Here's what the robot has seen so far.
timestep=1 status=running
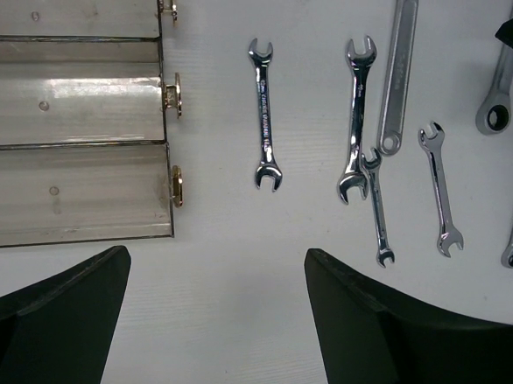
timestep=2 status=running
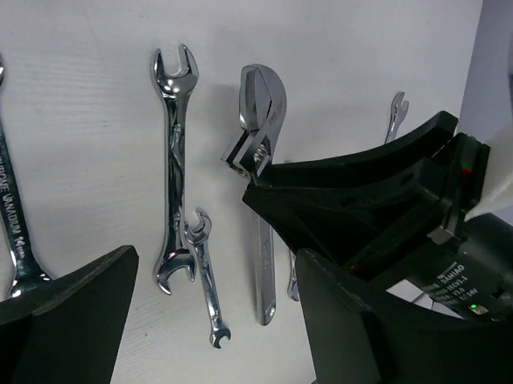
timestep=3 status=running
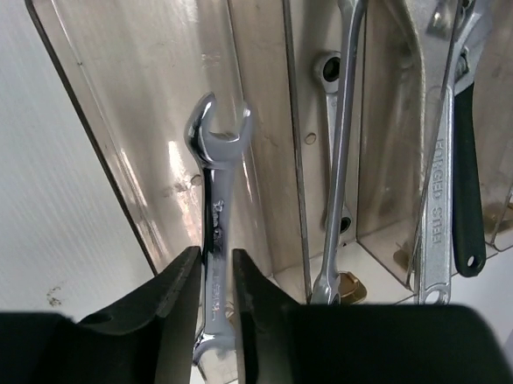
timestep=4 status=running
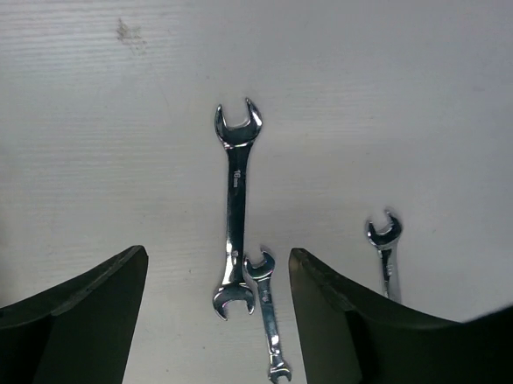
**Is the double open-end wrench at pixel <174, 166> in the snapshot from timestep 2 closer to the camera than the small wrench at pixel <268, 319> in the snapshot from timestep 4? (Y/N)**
Y

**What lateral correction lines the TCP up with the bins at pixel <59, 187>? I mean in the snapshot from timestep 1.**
left by 0.157 metres

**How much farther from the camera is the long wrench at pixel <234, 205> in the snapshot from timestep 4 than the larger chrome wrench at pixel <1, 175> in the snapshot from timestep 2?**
0.084 metres

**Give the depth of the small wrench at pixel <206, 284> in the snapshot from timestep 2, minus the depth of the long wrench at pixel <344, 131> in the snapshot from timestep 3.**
0.106 metres

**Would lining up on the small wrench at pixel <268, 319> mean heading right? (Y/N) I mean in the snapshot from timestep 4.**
Y

